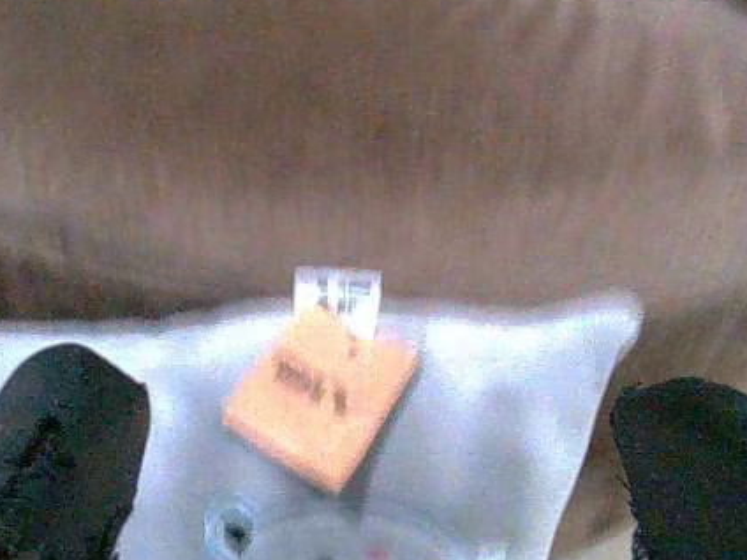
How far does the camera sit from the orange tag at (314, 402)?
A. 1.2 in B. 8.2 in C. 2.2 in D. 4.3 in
B
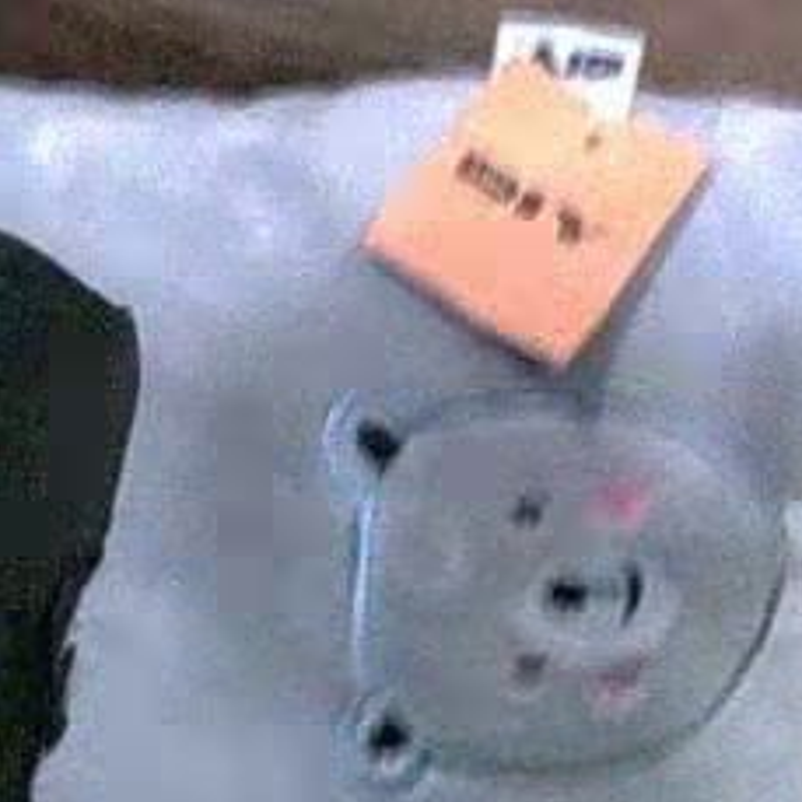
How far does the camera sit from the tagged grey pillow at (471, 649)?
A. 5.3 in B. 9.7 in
B
